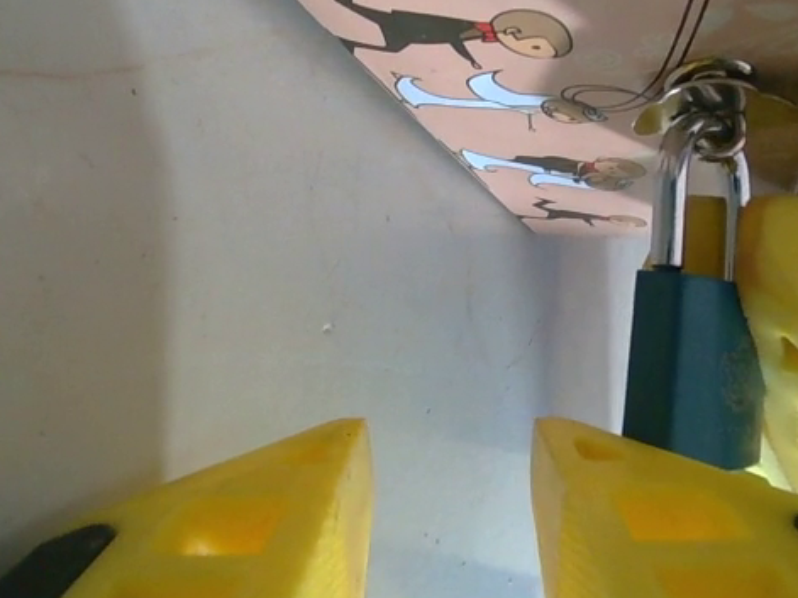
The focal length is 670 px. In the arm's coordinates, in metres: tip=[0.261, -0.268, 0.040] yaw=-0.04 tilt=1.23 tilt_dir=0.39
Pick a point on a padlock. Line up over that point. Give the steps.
Padlock: pixel (683, 365)
Going straight down, the gripper lands at: (301, 427)
Error right in the image ~ -0.004 m
Error up in the image ~ 0.016 m
Image right, in the arm's axes = (cos(yaw), sin(yaw)) = (cos(-0.04), sin(-0.04)) = (0.999, -0.040)
Image up, in the arm's axes = (-sin(yaw), cos(yaw)) = (0.040, 0.999)
Move = error right * image right + error up * image up = -0.004 * (0.999, -0.040) + 0.016 * (0.040, 0.999) = (-0.003, 0.016) m
New position = tip + move = (0.261, -0.268) + (-0.003, 0.016) = (0.258, -0.252) m
Distance to move = sqrt((-0.003)**2 + 0.016**2) = 0.016 m
Lined up to begin with (within 0.02 m)? 0.016 < 0.02, so yes
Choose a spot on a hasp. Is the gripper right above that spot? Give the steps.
Hasp: pixel (712, 110)
Going straight down, the gripper lands at: (301, 427)
Error right in the image ~ 0.012 m
Error up in the image ~ 0.048 m
Image right, in the arm's axes = (cos(yaw), sin(yaw)) = (cos(-0.04), sin(-0.04)) = (0.999, -0.040)
Image up, in the arm's axes = (-sin(yaw), cos(yaw)) = (0.040, 0.999)
Move = error right * image right + error up * image up = 0.012 * (0.999, -0.040) + 0.048 * (0.040, 0.999) = (0.014, 0.047) m
New position = tip + move = (0.261, -0.268) + (0.014, 0.047) = (0.275, -0.221) m
Distance to move = sqrt(0.014**2 + 0.047**2) = 0.049 m
Lined up (within 0.02 m)? 0.049 >= 0.02, so no
